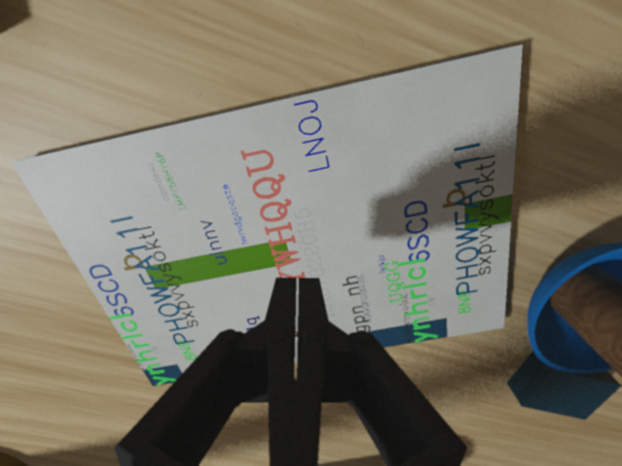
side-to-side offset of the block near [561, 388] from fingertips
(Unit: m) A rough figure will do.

Right 0.18 m.

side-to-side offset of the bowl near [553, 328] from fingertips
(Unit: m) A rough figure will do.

Right 0.16 m.

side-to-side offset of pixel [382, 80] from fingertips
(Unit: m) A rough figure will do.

Right 0.04 m.

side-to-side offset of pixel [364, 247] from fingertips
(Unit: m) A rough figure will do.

Right 0.04 m.

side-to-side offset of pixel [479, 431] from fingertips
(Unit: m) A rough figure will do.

Right 0.15 m.

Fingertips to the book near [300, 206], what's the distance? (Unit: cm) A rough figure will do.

5 cm.

